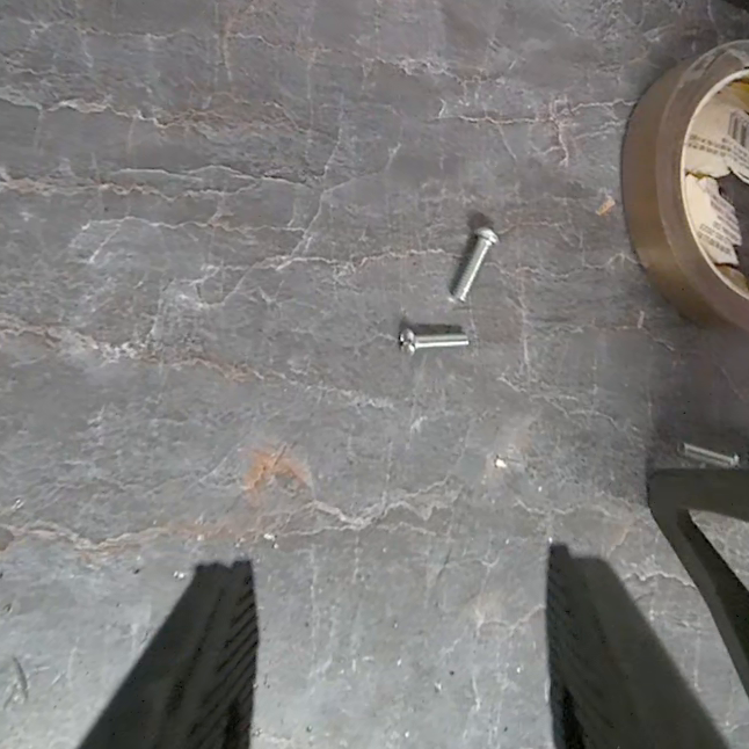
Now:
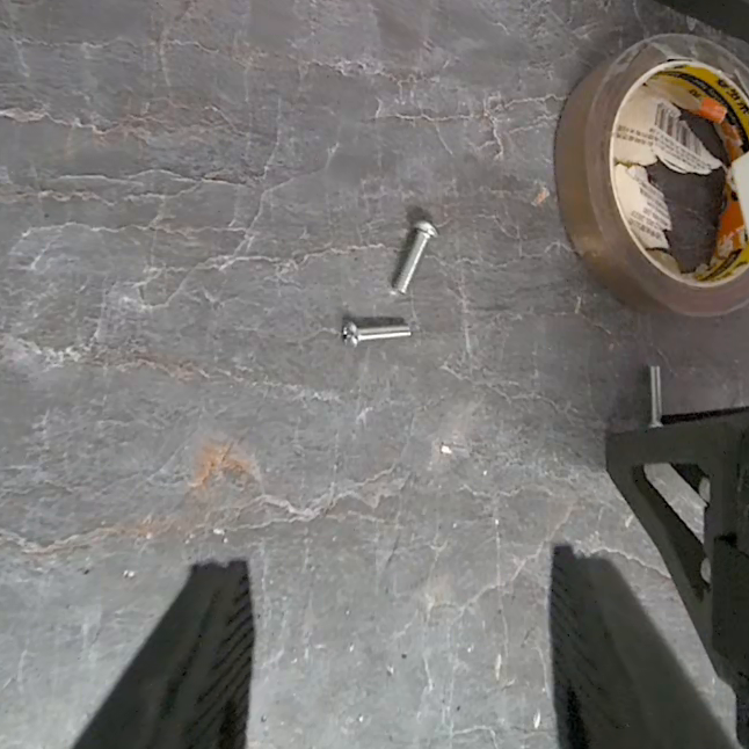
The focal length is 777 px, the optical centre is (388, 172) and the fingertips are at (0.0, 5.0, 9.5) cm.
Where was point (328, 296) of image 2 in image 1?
[386, 301]
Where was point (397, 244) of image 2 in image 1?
[457, 250]
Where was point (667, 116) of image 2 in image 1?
[740, 126]
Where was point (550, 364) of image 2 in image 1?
[610, 380]
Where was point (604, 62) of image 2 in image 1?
[677, 67]
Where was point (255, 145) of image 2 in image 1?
[316, 143]
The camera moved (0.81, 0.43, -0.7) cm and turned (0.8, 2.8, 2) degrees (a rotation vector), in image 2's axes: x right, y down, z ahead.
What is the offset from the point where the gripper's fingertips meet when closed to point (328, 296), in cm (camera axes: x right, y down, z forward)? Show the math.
In image 1: (386, 301)
Lens distortion: small
Without the rotation = (386, 301) rotated by (-0.8, -2.8, -2) degrees = (353, 313)
Shift in x = 353 - 328 = 25 px
Pixels from centre = 353 - 388 = -35 px
Depth = (focal length * move right - pixels from centre * move ahead) / shift = (777 * 0.81 - (-35) * (-0.7)) / 25 = (629.37 - 24.5) / 25 = 604.87 / 25 = 24.2 cm
Right of the camera ~ -1.9 cm
Down from the camera ~ 3.6 cm
From the fingertips = (right, down, depth) - fingertips = (-1.9, 3.6, 24.2) - (0.0, 5.0, 9.5) = (-1.9, -1.4, 14.7) cm
Is that point where the fingertips would close? no
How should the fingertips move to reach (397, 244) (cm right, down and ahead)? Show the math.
In image 1: (457, 250)
Lens distortion: small
Without the rotation = (457, 250) rotated by (-0.8, -2.8, -2) degrees = (422, 259)
Shift in x = 422 - 397 = 25 px
Pixels from centre = 422 - 388 = 34 px
Depth = (focal length * move right - pixels from centre * move ahead) / shift = (777 * 0.81 - 34 * (-0.7)) / 25 = (629.37 - (-23.8)) / 25 = 653.17 / 25 = 26.1 cm
Right of the camera ~ 0.3 cm
Down from the camera ~ 2.2 cm
From the fingertips = (right, down, depth) - fingertips = (0.3, 2.2, 26.1) - (0.0, 5.0, 9.5) = (0.3, -2.8, 16.6) cm
Is that point where the fingertips would close? no
